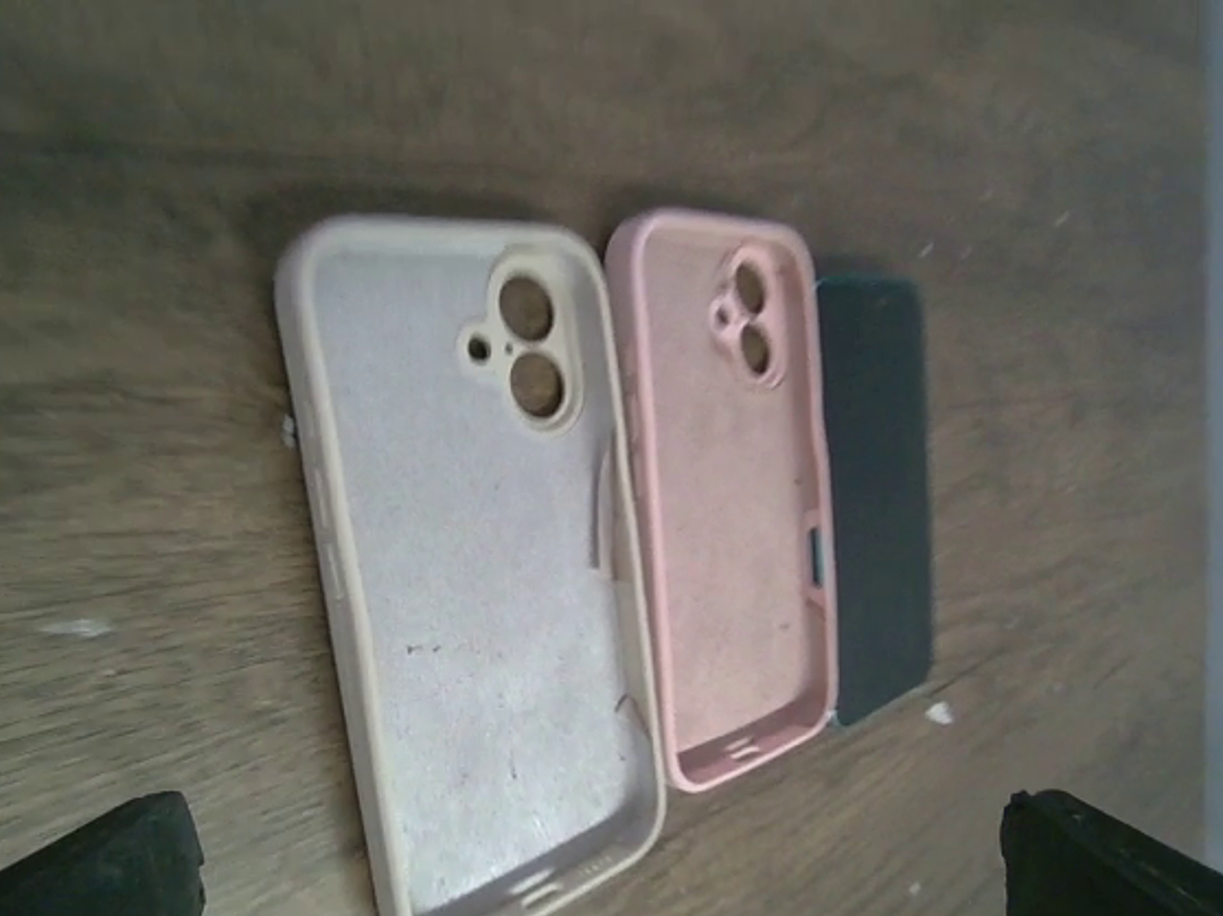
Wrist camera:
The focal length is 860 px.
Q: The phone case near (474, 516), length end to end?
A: around 15.4 centimetres
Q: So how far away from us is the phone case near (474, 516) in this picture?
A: around 18.8 centimetres
